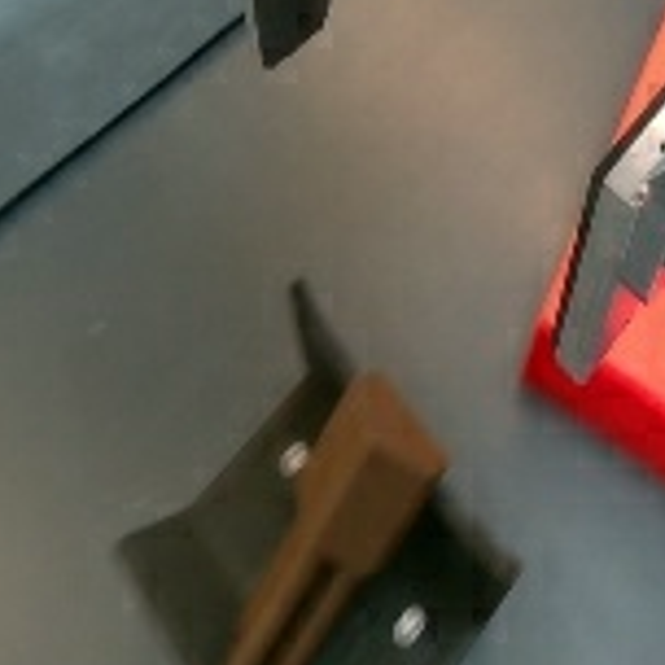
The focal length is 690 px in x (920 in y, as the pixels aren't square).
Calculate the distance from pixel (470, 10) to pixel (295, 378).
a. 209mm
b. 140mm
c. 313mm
a
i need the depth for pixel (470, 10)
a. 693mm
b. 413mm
b
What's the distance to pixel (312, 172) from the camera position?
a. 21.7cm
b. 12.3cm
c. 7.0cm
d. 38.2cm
d
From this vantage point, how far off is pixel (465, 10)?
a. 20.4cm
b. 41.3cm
b
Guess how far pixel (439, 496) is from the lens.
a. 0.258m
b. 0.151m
a
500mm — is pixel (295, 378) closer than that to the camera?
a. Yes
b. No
a
